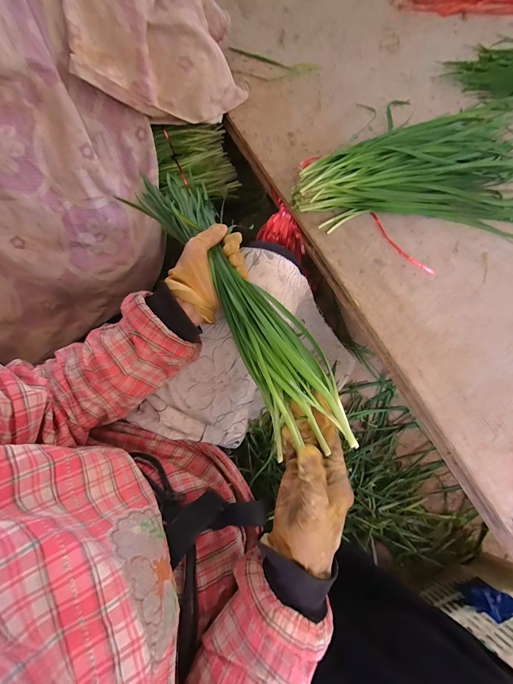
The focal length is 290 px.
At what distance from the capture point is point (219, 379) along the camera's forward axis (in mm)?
395

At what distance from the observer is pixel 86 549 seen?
18.9 centimetres

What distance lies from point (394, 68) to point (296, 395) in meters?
0.73

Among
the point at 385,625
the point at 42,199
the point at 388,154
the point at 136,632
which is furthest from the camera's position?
the point at 42,199

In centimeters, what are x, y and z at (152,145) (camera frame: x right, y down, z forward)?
(-19.0, -35.7, 52.7)

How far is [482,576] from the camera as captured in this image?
0.56m

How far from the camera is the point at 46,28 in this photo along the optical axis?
448 millimetres

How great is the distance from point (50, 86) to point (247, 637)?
0.71 metres

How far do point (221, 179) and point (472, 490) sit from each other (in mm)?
713

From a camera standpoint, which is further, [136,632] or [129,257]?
[129,257]

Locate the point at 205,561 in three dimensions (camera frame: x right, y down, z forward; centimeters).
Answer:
(-5.3, 22.9, 30.2)

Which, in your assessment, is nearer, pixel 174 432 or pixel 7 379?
pixel 7 379

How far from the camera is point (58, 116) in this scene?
0.45 metres

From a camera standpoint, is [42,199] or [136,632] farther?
[42,199]

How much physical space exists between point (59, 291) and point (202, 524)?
544 millimetres

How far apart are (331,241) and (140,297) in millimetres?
301

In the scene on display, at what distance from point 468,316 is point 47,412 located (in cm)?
53.1

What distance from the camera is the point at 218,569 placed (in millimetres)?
304

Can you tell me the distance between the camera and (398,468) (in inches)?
26.94

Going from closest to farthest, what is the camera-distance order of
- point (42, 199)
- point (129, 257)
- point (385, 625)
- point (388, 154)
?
point (385, 625) → point (388, 154) → point (42, 199) → point (129, 257)

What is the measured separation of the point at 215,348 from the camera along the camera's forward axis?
387mm

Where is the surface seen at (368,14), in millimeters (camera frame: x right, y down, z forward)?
(261, -759, 670)

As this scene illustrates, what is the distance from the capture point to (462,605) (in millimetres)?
491
